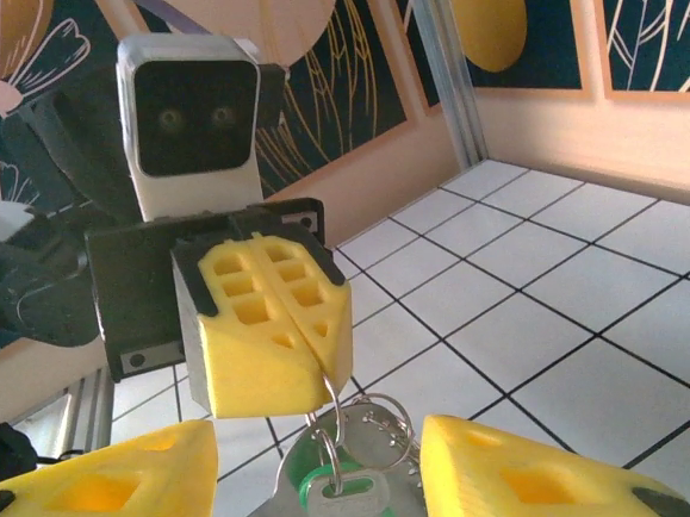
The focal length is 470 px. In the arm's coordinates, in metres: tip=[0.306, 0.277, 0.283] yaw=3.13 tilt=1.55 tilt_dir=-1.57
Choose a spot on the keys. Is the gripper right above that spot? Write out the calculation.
Keys: at (333, 494)
Spot straight below the gripper: below the image
Gap right in the image ≈ -0.013 m
Gap up in the image ≈ 0.022 m
Image right, in the arm's axes = (cos(yaw), sin(yaw)) = (cos(3.13), sin(3.13)) = (-1.000, 0.012)
Image up, in the arm's axes = (-sin(yaw), cos(yaw)) = (-0.012, -1.000)
Move = gap right × image right + gap up × image up = -0.013 × (-1.000, 0.012) + 0.022 × (-0.012, -1.000) = (0.013, -0.022) m
Goal = tip + move = (0.306, 0.277) + (0.013, -0.022) = (0.319, 0.255) m
Distance to move = √(0.013² + (-0.022)²) = 0.026 m
Lined up (within 0.02 m)? 0.026 ≥ 0.02, so no
